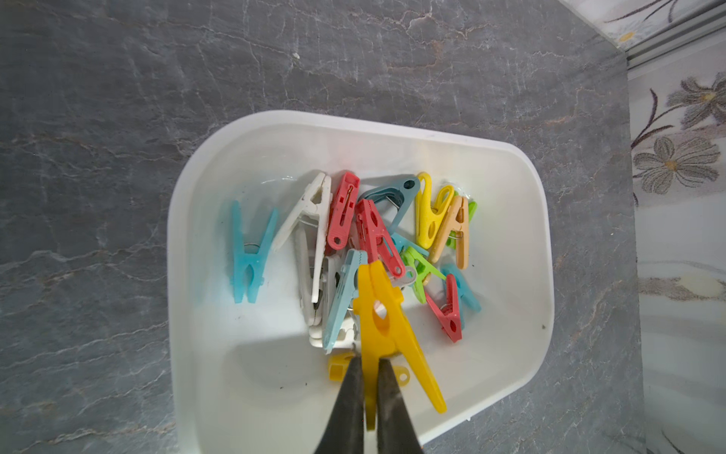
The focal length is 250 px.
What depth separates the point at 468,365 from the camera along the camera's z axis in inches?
7.65

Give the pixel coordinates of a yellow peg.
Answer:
(378, 314)

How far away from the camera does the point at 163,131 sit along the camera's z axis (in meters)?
0.144

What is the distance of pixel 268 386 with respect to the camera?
15.8cm

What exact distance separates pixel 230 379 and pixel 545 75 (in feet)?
1.481

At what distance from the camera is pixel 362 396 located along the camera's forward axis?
74 millimetres

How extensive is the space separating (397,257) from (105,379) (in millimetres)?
170

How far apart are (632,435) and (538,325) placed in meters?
0.434

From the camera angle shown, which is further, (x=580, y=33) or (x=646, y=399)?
(x=646, y=399)

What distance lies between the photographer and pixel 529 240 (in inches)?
8.01

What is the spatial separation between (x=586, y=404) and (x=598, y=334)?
9.1cm

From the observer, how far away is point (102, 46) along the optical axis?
0.134m

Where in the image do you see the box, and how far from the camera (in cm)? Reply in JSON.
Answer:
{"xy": [502, 219], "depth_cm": 22.2}

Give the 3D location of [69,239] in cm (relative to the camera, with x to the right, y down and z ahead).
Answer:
(-14.8, 0.7, 12.5)

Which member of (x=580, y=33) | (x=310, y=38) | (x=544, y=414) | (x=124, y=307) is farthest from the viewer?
(x=580, y=33)

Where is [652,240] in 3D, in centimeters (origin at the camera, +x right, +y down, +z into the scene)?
(54.8, 2.8, 48.8)

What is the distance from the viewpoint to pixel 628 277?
0.423 m

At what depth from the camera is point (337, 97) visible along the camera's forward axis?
195 millimetres

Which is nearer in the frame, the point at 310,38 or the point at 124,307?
the point at 124,307
